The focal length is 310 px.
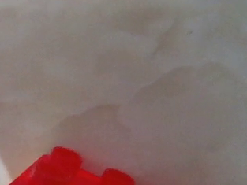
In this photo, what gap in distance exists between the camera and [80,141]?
0.10 metres

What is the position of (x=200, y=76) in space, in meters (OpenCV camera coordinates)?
(0.023, -0.005, 0.093)

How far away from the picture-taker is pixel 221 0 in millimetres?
91

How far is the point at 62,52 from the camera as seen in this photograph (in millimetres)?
93

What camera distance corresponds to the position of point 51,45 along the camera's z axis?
93mm

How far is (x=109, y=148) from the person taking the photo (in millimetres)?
95

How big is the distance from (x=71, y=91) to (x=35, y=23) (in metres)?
0.02

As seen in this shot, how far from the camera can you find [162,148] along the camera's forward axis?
0.09 metres

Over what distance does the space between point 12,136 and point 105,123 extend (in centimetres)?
3.0

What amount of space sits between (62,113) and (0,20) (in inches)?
1.36

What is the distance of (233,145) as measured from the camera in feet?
0.31

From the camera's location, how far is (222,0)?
0.09m

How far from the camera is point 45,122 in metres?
0.10

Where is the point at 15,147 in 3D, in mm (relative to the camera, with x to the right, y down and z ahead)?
(-34, 17, 95)

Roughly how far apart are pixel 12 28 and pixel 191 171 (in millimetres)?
70

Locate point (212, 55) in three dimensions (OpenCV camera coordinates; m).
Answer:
(0.026, -0.011, 0.092)
